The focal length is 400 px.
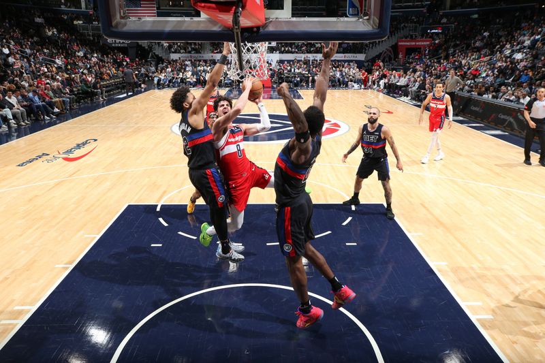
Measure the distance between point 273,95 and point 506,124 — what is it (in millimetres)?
11624

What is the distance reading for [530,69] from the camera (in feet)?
52.4

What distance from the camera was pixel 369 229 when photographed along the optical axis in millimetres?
5906

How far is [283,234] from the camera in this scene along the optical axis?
3.64 m

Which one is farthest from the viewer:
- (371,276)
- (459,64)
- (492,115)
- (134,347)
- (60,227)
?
(459,64)

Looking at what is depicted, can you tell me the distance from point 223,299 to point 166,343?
797mm

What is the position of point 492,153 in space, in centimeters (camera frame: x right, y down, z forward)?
(550, -70, 1011)

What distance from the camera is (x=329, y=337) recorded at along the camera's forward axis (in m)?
3.68

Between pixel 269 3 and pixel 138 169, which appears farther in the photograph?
pixel 138 169

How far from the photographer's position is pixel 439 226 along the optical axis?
603cm

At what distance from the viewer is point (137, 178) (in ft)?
27.1

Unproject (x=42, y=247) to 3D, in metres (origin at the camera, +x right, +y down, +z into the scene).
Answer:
(-3.06, 0.88, 5.38)

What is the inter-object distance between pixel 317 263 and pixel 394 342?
3.16 feet

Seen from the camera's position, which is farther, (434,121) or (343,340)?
(434,121)

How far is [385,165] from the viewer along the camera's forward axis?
20.8 ft

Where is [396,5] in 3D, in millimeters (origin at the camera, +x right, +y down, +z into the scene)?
(10109, -14347, 32812)

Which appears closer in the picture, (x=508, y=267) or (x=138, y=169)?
(x=508, y=267)

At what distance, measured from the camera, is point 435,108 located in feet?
29.6

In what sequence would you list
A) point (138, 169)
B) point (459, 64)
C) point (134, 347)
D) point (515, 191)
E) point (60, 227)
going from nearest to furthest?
point (134, 347)
point (60, 227)
point (515, 191)
point (138, 169)
point (459, 64)

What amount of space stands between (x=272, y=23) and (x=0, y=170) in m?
7.56

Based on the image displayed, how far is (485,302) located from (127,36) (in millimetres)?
4422

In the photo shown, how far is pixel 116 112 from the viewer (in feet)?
53.4

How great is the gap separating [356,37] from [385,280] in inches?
104
